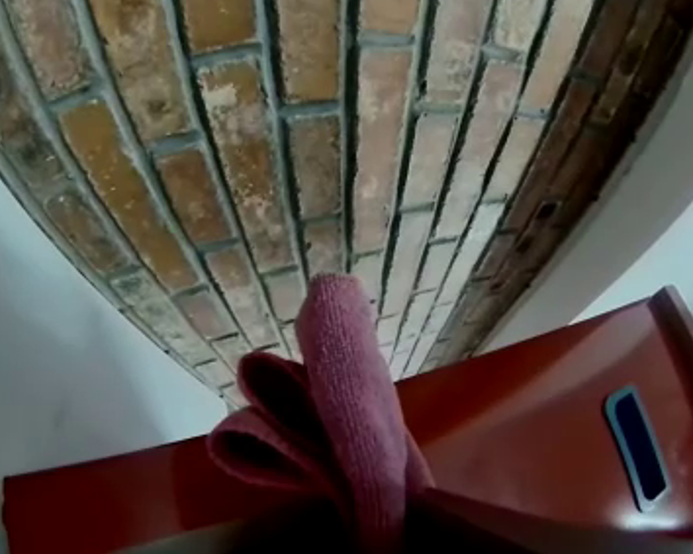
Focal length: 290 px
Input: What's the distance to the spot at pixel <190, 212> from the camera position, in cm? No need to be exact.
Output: ~28 cm.
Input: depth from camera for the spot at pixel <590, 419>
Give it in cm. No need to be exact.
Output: ~12 cm.
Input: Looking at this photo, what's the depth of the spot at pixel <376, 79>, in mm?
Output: ~233 mm.
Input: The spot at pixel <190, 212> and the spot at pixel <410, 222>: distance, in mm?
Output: ~246 mm.
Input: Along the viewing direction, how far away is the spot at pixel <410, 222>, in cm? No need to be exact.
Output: ~37 cm.
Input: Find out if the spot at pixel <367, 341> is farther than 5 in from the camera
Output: No.
